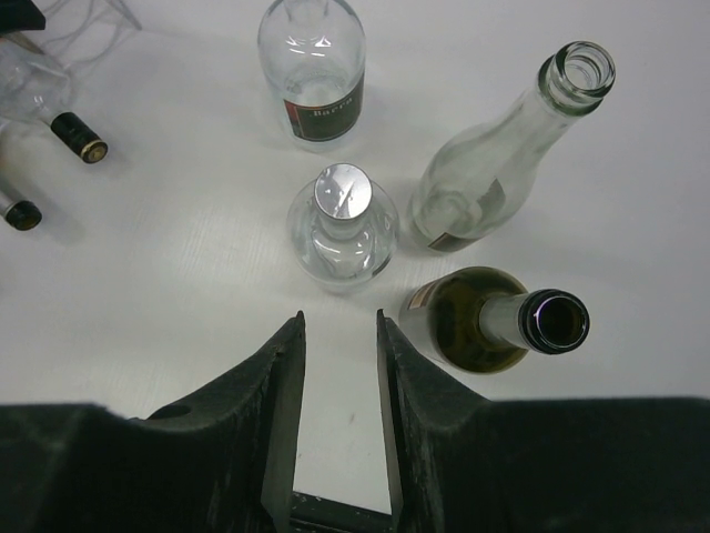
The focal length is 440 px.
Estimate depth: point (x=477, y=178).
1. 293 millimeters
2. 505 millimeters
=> 1
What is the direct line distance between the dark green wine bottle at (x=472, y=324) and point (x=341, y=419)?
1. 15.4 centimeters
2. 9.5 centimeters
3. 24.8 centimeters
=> 3
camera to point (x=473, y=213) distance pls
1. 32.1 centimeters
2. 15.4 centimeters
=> 1
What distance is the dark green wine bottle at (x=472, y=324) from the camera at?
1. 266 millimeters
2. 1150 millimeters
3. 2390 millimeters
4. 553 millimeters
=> 1
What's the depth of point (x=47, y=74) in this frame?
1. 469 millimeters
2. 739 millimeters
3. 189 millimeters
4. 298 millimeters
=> 1
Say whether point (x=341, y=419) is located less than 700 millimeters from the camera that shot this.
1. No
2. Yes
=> 2
